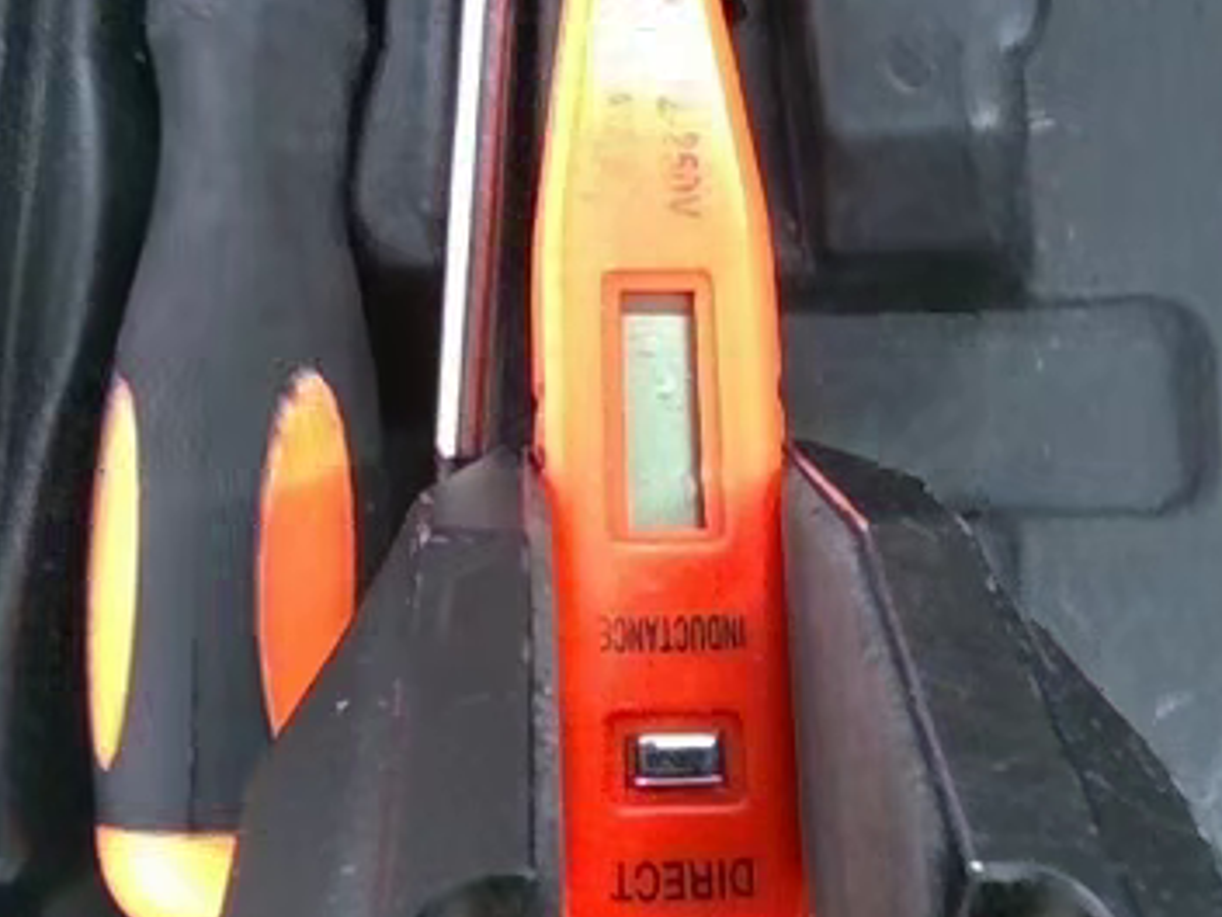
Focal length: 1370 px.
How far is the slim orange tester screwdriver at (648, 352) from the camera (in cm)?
9.5
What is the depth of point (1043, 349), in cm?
11.5
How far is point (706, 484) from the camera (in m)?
0.092
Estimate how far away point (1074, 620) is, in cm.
11.2
